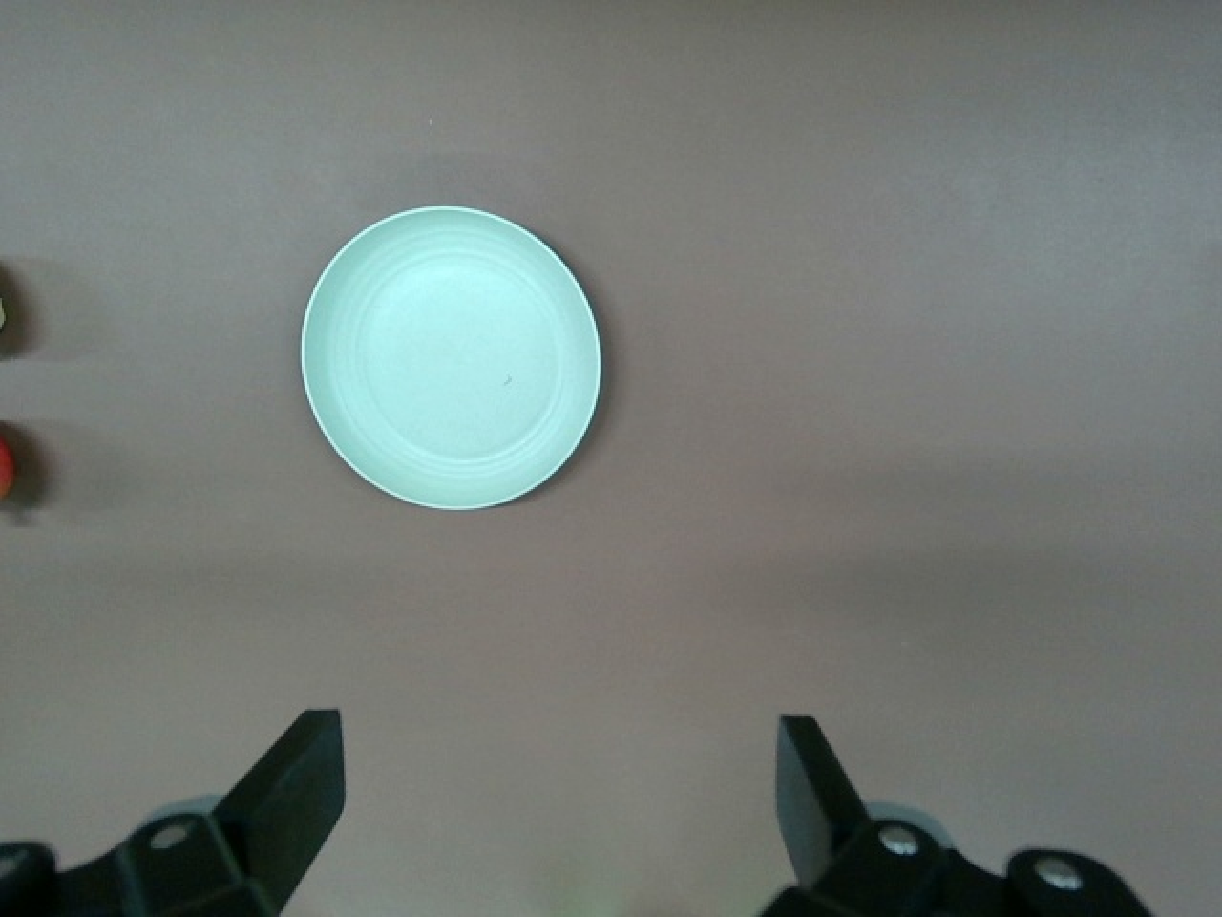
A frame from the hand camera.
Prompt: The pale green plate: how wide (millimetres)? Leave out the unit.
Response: 225

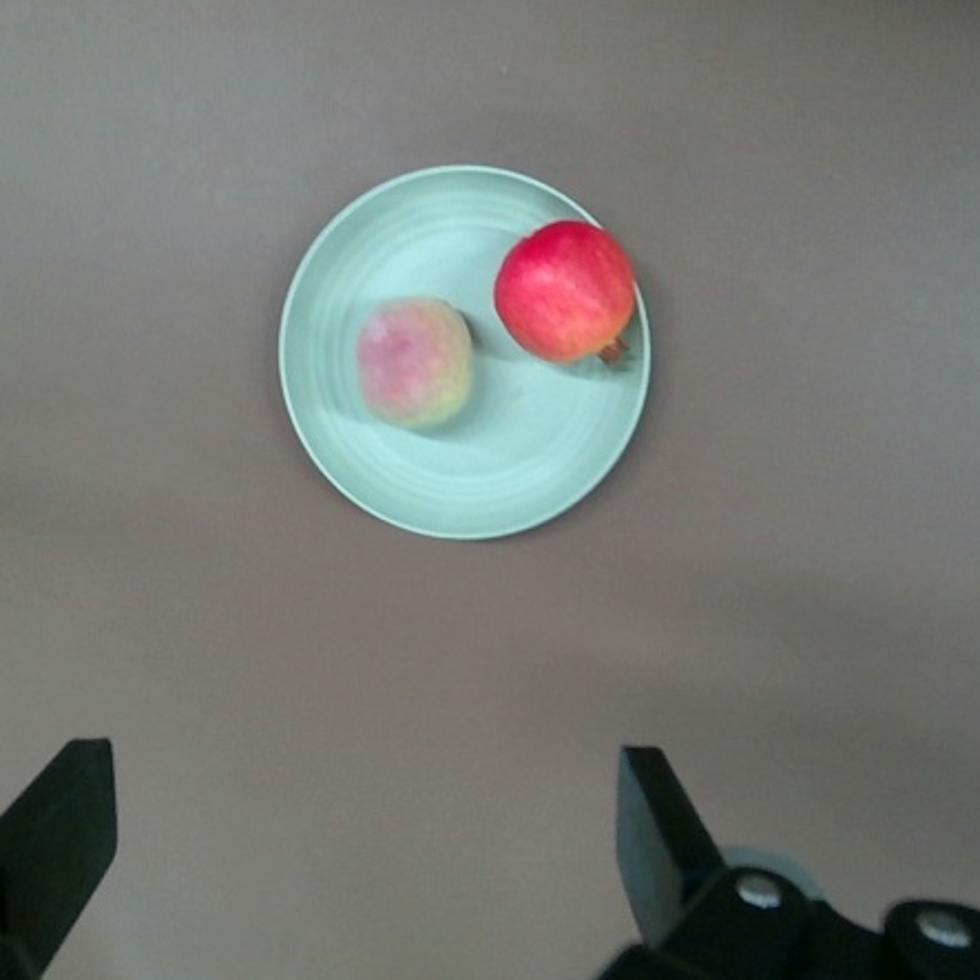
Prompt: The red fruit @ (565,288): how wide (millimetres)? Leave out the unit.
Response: 76

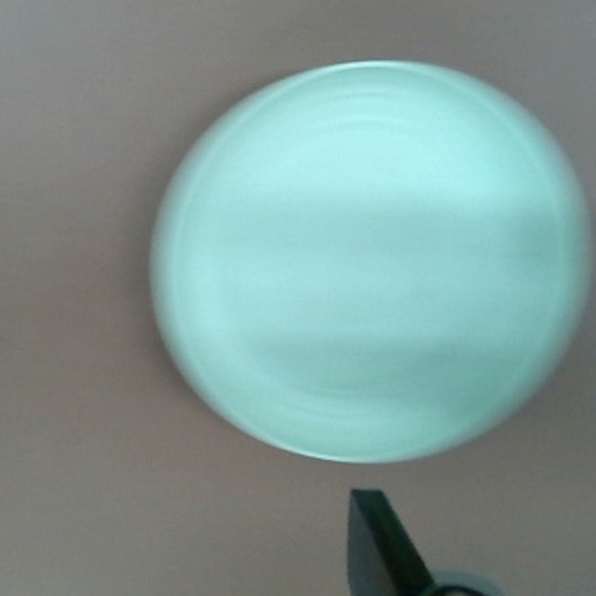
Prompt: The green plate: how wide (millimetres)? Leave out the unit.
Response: 249

